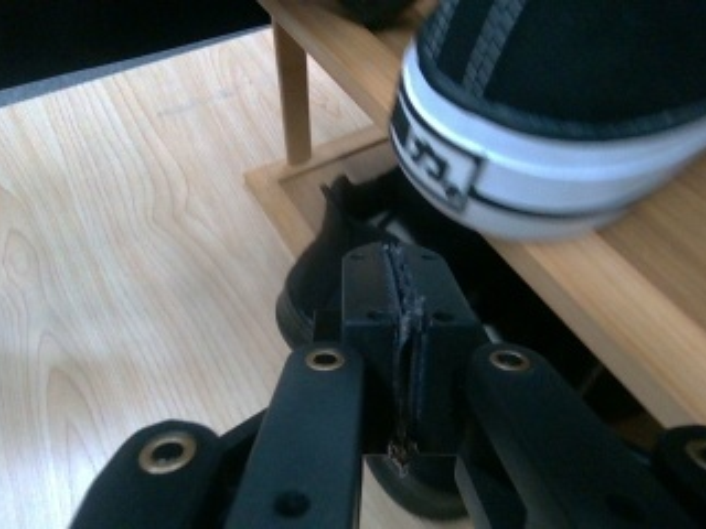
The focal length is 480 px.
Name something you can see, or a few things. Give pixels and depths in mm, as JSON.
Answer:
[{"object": "dark shoe", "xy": [327, 283], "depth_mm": 239}, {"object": "rack leg", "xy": [290, 89], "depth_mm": 328}]

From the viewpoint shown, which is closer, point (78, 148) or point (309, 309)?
point (309, 309)

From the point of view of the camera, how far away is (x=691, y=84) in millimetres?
97

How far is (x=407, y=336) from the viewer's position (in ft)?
0.268

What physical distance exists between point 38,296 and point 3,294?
0.024 m

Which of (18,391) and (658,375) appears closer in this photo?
(658,375)

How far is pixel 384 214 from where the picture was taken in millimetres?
211

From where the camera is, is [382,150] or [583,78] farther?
[382,150]

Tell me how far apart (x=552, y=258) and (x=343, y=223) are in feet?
0.329

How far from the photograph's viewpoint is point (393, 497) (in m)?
0.238

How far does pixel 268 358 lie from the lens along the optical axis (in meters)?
0.302

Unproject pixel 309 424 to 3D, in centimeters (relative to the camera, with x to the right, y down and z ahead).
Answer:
(-0.5, 2.0, 6.0)

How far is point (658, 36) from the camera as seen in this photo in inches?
3.65

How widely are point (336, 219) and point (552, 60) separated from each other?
12.3 cm

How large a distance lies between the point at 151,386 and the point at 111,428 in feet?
0.101

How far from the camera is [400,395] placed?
3.27 inches

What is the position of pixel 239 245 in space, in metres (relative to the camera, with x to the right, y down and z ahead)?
(-0.083, -0.014, 0.350)

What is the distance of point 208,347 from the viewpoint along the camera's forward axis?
30.4 centimetres
